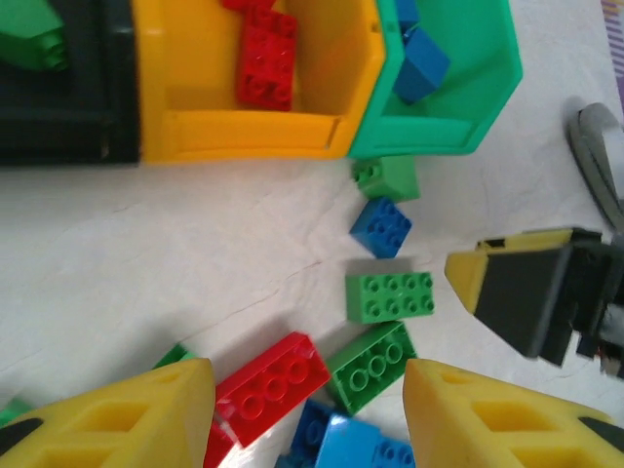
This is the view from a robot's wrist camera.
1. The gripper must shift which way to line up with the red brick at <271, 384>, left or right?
The answer is left.
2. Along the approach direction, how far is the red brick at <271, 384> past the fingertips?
Roughly 9.1 cm.
